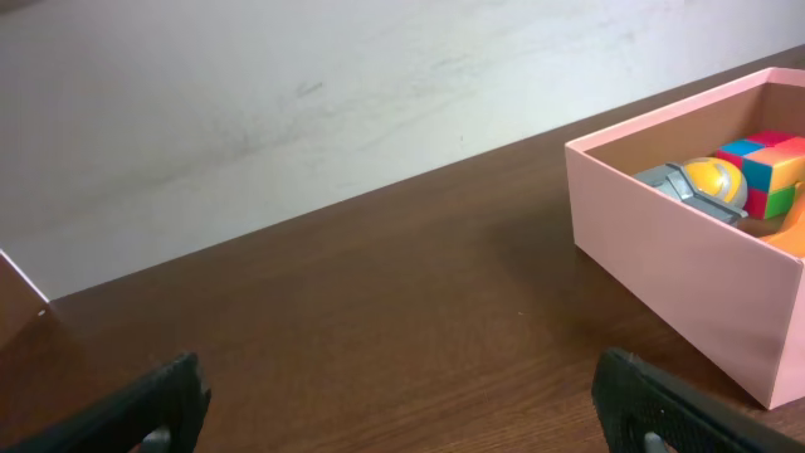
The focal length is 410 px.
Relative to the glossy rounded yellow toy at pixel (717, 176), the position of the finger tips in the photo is lower.
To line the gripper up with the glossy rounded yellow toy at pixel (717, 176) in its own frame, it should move 24.4 centimetres right and 3.0 centimetres down.
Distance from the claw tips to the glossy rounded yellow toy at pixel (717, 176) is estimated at 33.6 centimetres.
